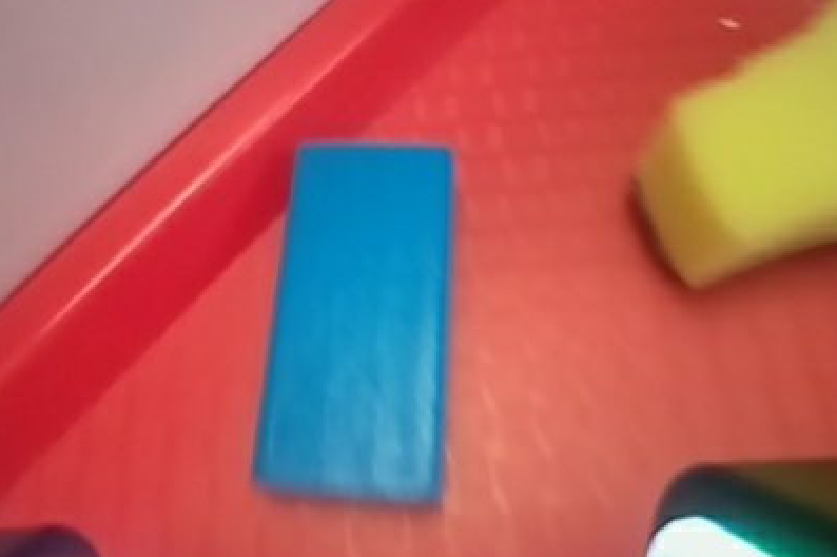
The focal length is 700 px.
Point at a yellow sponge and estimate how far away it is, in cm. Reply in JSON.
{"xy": [816, 138], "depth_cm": 11.2}
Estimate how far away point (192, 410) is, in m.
0.13
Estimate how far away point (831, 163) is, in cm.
11.1
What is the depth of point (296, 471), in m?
0.12
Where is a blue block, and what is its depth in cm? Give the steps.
Position in the image: (361, 321)
Edge pixels: (348, 498), (363, 146)
Apparent size = √((363 - 348)² + (498 - 146)²) = 352 px
True size ≈ 6.6 cm
Distance from the camera = focal length × true size / apparent size = 700 × 6.6 / 352 = 13.1 cm
